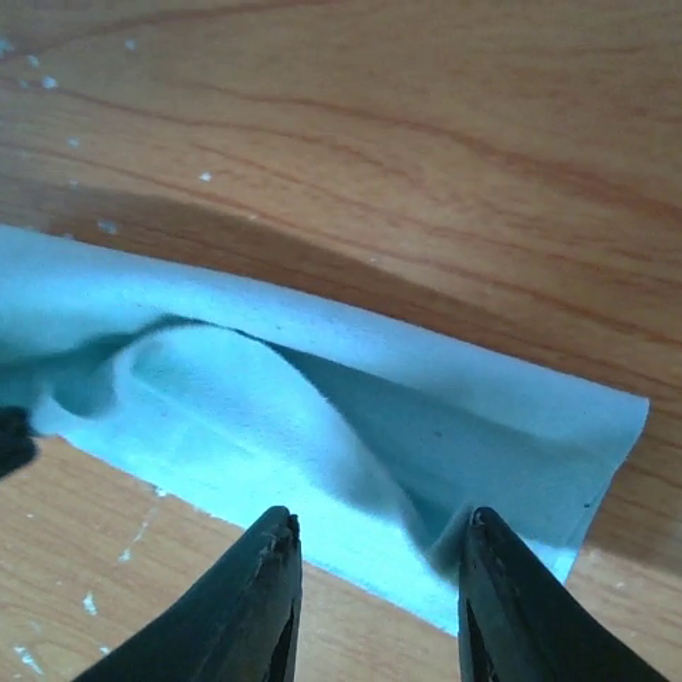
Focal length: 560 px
Relative to the end effector, the light-blue cleaning cloth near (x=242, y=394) falls on the left.
To aim directly at the light-blue cleaning cloth, the end effector must shift, in its own camera frame, up.
The forward distance from the fingertips along the gripper's pointing direction to the light-blue cleaning cloth is 1 inch.
